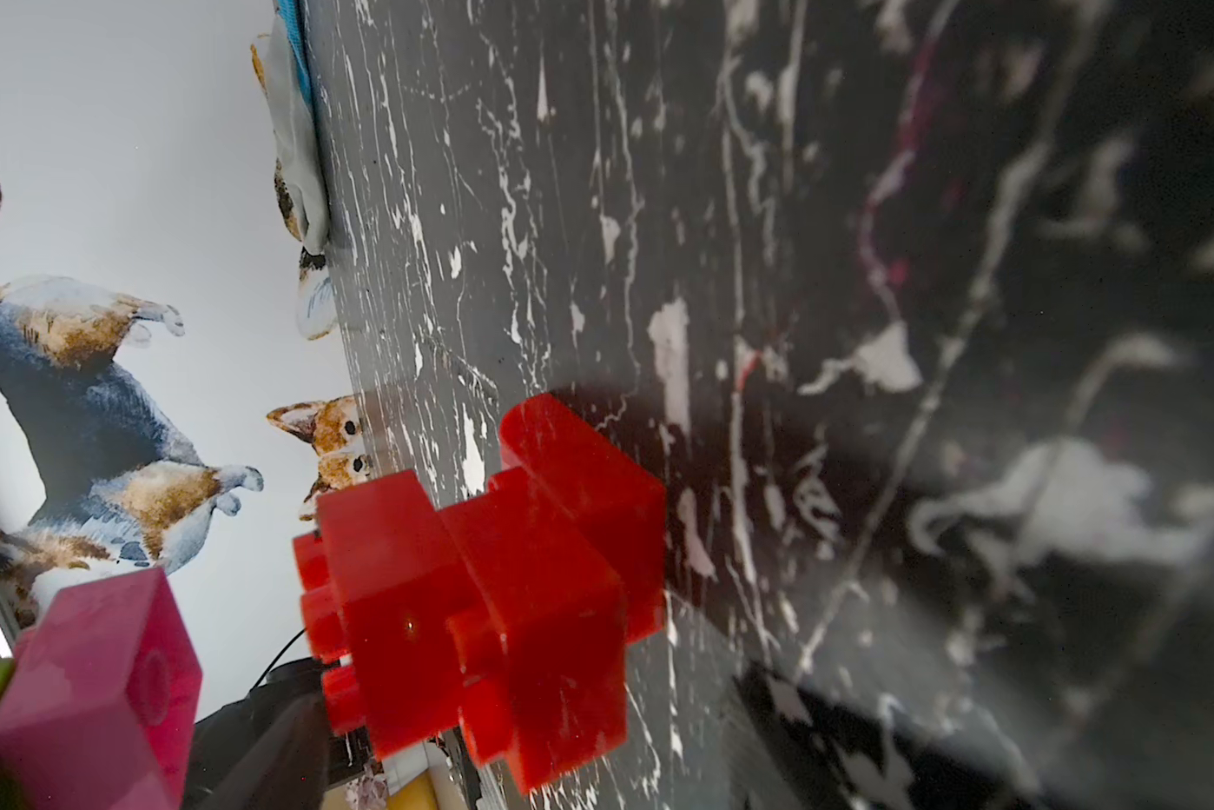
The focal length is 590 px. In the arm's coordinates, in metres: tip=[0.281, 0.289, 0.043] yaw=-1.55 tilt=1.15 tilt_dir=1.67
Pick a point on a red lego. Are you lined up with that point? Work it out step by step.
Red lego: at (484, 606)
Where the gripper would land if lowered straight down: (694, 654)
Offset right in the image ≈ -0.007 m
Offset up in the image ≈ 0.023 m
Image right, in the arm's axes = (cos(yaw), sin(yaw)) = (cos(-1.55), sin(-1.55)) = (0.021, -1.000)
Image up, in the arm's axes = (-sin(yaw), cos(yaw)) = (1.000, 0.021)
Move = offset right × image right + offset up × image up = -0.007 × (0.021, -1.000) + 0.023 × (1.000, 0.021) = (0.023, 0.007) m
Goal = tip + move = (0.281, 0.289) + (0.023, 0.007) = (0.304, 0.296) m
Distance to move = √(0.023² + 0.007²) = 0.024 m
Lined up (within 0.02 m)? 0.024 ≥ 0.02, so no
